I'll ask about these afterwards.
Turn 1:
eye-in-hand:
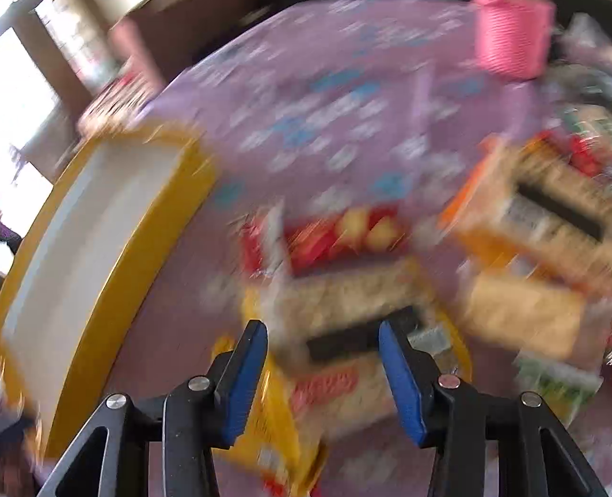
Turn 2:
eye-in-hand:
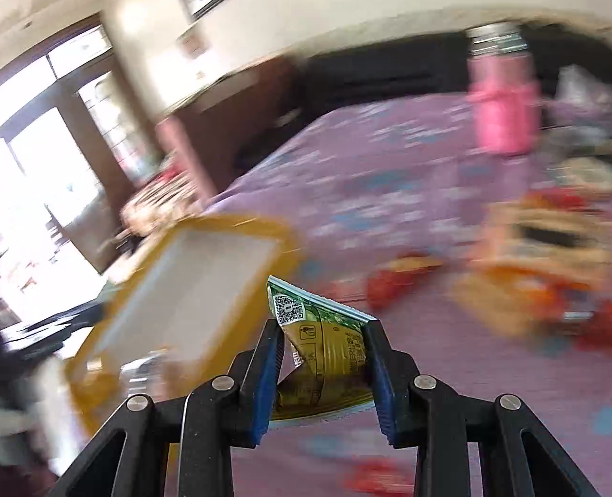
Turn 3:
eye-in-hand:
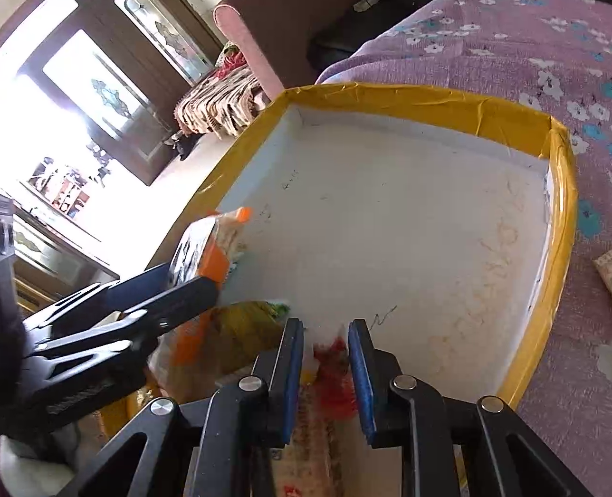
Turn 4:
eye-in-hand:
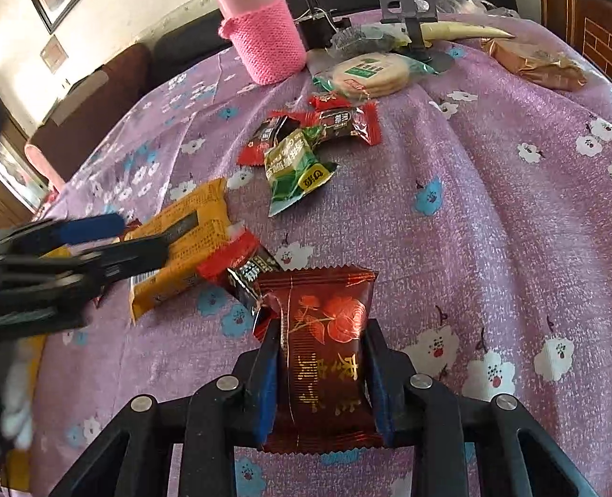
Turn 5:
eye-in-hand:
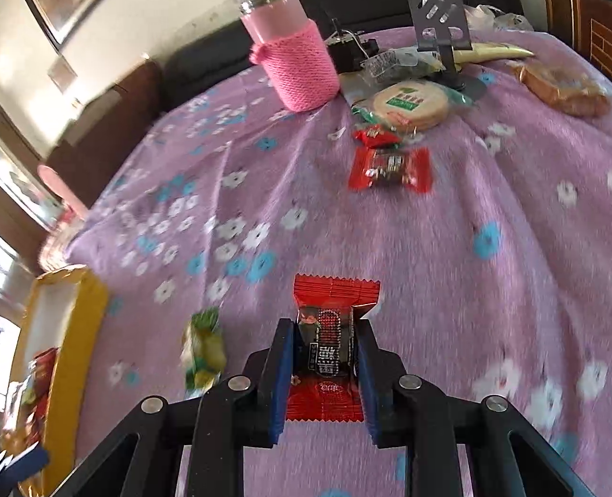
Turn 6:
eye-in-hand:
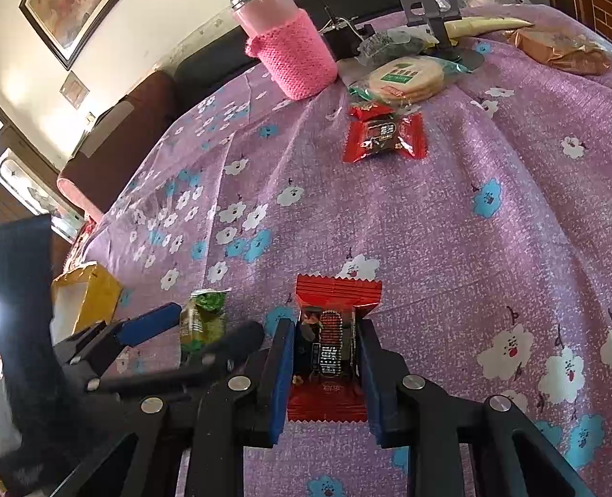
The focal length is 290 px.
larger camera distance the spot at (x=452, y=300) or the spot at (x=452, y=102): spot at (x=452, y=102)
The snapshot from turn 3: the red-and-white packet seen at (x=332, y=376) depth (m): 0.131
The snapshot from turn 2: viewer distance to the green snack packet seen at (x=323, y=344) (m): 0.098
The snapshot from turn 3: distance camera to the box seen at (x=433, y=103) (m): 0.160
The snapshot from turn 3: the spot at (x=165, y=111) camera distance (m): 2.471
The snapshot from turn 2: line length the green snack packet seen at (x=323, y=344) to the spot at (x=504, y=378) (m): 0.157
